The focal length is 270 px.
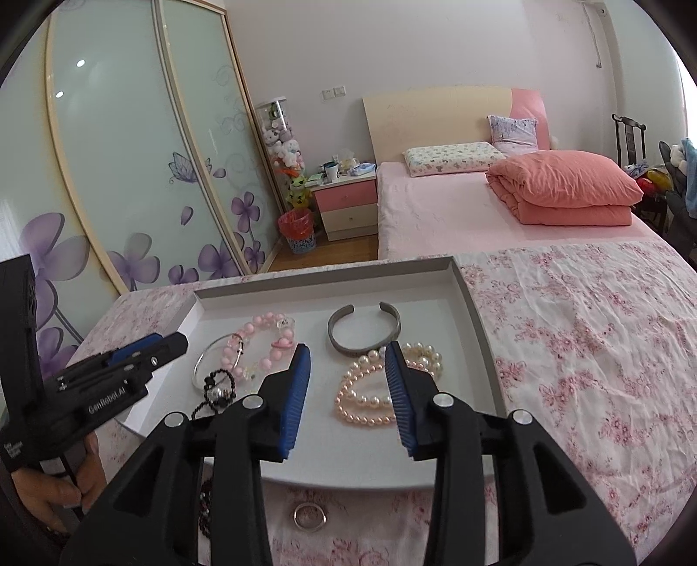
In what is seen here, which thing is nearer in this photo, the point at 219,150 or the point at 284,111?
the point at 219,150

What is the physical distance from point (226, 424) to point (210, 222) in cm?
156.2

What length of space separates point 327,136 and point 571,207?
69.24 inches

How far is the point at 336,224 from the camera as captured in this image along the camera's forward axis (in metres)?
1.952

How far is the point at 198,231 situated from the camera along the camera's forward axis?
1276mm

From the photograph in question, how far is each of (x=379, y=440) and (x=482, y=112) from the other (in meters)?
2.177

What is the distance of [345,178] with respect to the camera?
1789mm

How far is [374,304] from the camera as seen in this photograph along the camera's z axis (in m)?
0.269

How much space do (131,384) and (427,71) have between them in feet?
7.349

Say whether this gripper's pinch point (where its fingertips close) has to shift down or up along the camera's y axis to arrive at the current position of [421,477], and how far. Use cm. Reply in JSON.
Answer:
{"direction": "down", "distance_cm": 8.5}

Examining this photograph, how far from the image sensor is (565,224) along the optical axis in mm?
792

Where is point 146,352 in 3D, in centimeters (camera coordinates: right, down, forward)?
(-13.1, 4.5, 13.4)

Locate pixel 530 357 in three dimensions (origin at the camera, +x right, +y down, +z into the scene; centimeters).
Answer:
(14.9, 6.1, 17.7)

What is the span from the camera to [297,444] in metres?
0.168

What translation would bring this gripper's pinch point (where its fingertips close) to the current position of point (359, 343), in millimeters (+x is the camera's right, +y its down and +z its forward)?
(9, 17, 106)

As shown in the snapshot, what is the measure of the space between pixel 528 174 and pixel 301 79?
1759 mm

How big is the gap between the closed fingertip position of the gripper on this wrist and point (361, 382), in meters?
0.084

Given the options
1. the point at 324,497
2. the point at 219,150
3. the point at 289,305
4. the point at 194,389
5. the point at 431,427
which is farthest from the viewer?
the point at 219,150

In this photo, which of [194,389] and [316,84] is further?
[316,84]

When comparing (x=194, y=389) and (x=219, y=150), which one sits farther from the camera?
(x=219, y=150)

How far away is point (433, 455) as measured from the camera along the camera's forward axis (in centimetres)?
6.4

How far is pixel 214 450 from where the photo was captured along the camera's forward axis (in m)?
0.061

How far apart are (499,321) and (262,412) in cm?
22.0

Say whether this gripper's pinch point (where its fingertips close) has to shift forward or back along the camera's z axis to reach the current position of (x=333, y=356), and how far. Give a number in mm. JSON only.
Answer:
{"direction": "forward", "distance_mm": 101}

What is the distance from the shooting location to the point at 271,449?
2.44 inches

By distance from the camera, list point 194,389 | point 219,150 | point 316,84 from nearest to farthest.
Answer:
point 194,389
point 219,150
point 316,84

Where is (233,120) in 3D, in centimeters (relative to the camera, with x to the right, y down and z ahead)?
(-82.4, -117.0, 155.5)
